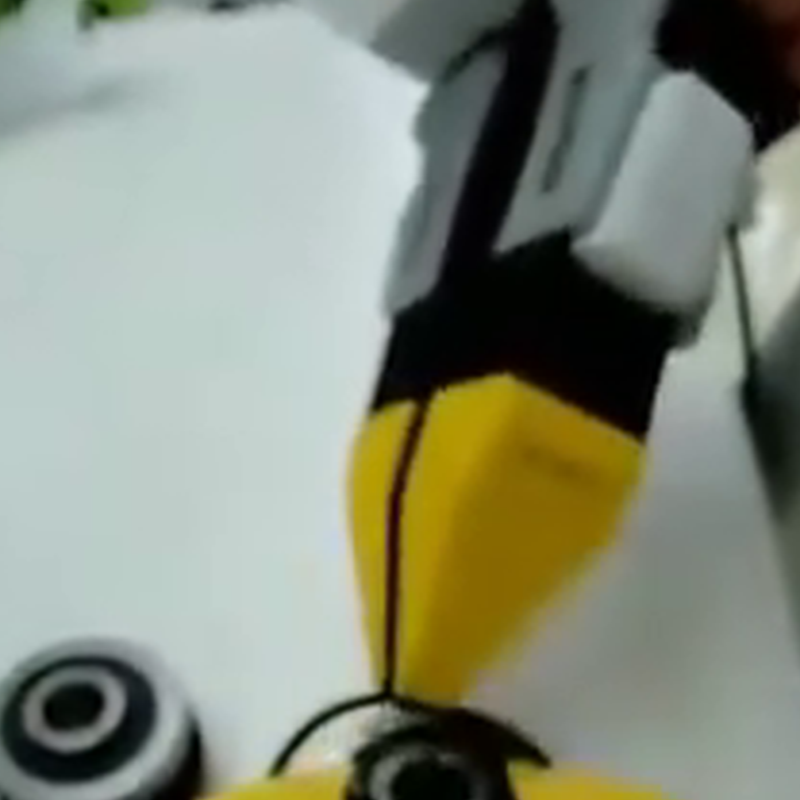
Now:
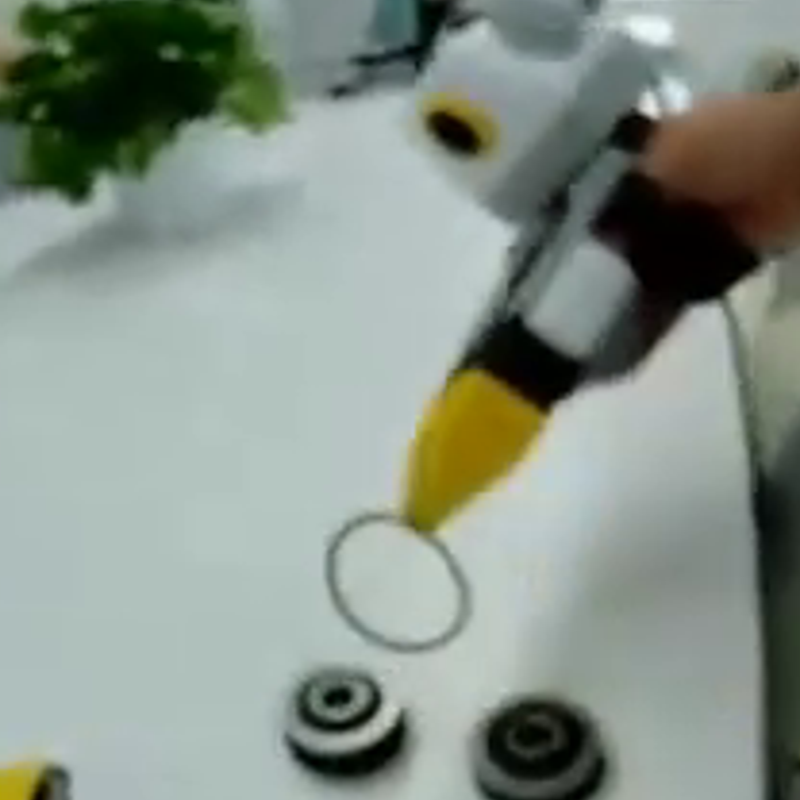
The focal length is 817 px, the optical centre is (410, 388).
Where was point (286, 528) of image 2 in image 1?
[65, 431]
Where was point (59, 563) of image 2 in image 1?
out of view
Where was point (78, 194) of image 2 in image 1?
out of view
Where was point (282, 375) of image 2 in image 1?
[100, 247]
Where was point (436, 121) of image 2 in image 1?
moved
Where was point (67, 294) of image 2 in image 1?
out of view
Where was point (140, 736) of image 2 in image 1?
out of view
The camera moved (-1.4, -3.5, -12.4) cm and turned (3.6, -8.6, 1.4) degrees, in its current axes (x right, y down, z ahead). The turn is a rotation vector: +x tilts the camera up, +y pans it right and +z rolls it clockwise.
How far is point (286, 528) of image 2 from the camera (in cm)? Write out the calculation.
Match in image 1: (65, 431)
Lens distortion: too large to triangulate
Depth by eye ≈ 38.9 cm
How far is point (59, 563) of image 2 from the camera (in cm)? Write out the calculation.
Match in image 1: out of view, so can't triangulate
Depth by eye ≈ 38.0 cm
